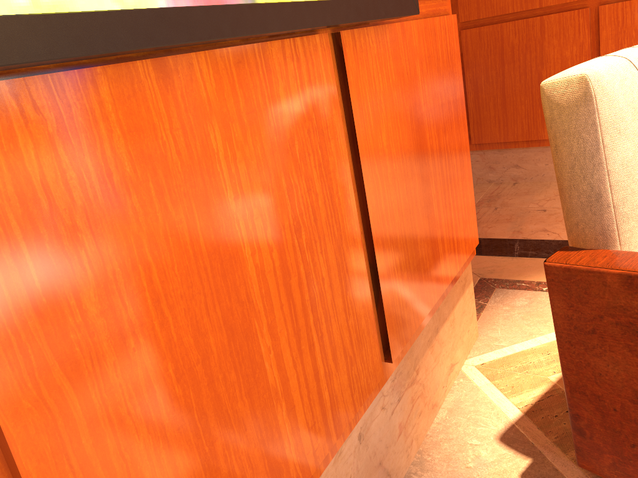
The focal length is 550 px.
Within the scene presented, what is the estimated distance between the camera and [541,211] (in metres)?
3.14

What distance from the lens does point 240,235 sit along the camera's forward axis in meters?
0.83

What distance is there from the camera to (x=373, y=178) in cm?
120

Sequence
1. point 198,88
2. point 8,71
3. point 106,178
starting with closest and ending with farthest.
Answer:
point 8,71, point 106,178, point 198,88

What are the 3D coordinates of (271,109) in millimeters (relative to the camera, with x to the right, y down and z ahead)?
(-77, -173, 889)

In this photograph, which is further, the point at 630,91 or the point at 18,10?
the point at 630,91

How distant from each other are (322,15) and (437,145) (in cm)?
74

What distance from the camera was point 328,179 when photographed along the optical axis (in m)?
1.04

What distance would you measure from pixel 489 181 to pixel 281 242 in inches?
126

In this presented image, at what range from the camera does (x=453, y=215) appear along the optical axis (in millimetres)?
1664

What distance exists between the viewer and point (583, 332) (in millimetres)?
1191

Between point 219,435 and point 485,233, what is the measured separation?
2.43 metres

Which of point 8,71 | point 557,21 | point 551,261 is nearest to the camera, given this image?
point 8,71

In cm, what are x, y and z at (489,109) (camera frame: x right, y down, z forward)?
(112, -71, 364)

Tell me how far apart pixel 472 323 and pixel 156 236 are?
59.6 inches

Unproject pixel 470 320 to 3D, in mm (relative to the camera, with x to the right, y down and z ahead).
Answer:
(529, 362, 1932)

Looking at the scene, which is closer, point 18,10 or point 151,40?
point 18,10

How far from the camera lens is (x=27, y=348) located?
0.55 metres

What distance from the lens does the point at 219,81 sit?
2.57 ft

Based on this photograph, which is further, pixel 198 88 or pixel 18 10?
pixel 198 88

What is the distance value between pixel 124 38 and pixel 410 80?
0.93 metres

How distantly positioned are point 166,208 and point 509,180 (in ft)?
11.3

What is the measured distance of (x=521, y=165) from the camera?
3.71 metres
